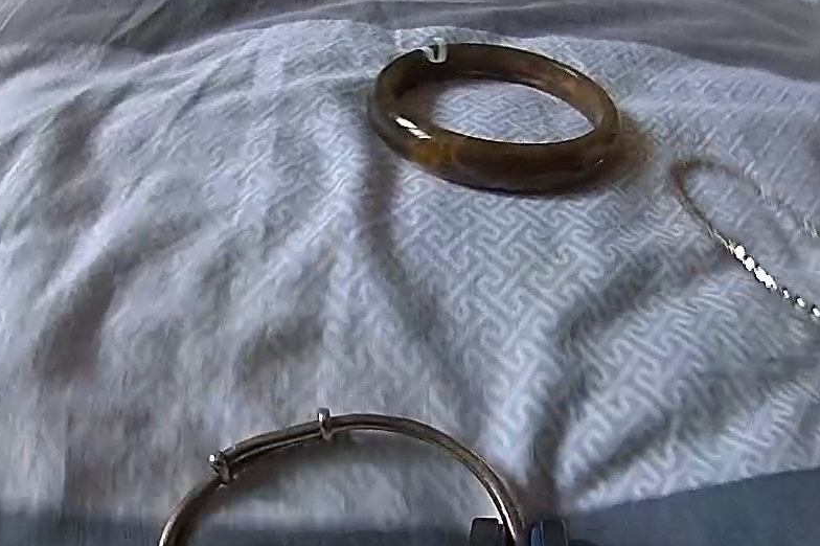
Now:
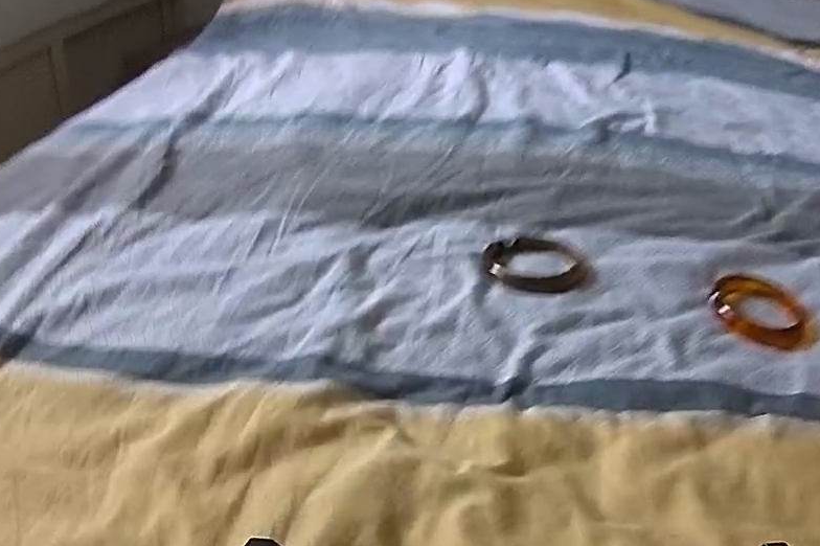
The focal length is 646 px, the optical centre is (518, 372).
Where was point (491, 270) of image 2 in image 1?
[394, 131]
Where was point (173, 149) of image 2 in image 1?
out of view
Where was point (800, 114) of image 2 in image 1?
out of view
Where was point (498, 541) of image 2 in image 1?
out of view
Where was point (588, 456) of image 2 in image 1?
out of view
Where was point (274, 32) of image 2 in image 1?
out of view
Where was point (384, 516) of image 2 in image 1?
out of view
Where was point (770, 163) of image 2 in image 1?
out of view
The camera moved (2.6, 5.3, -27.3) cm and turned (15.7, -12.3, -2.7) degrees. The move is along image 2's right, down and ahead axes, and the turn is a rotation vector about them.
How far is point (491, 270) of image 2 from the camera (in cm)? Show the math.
In image 1: (394, 131)
Lens distortion: too large to triangulate
Depth by eye ≈ 45.3 cm
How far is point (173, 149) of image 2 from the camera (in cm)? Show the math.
In image 1: out of view, so can't triangulate
Depth by eye ≈ 61.5 cm
